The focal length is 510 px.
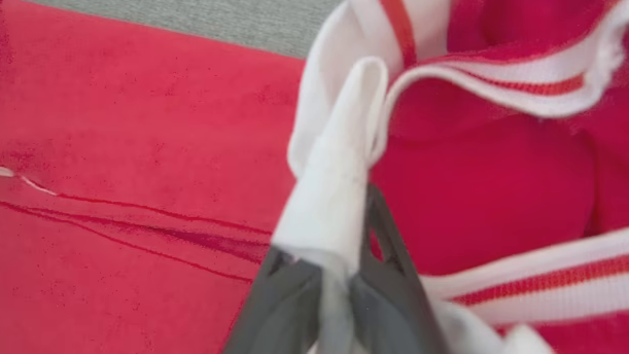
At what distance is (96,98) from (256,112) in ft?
0.22

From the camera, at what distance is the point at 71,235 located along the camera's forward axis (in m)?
0.20

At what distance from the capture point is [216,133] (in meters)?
0.21

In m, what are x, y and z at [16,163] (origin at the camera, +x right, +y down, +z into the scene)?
(-0.116, -0.006, 0.206)

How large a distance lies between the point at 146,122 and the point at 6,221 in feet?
0.21

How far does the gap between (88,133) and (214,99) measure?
0.171ft

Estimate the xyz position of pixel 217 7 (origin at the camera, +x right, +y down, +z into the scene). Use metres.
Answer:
(-0.043, -0.078, 0.236)

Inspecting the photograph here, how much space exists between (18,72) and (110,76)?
0.04 meters

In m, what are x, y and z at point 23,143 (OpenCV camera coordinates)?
(-0.115, -0.013, 0.209)

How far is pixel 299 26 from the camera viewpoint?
0.23 meters

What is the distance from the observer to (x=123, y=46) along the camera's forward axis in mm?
224

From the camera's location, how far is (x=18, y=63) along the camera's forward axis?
22.1 cm

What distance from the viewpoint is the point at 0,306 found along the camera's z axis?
7.60 inches

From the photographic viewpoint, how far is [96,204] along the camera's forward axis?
0.20 metres

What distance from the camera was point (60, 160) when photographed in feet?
0.68

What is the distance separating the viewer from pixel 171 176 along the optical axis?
204 millimetres

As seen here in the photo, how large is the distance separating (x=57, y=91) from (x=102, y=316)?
96 millimetres
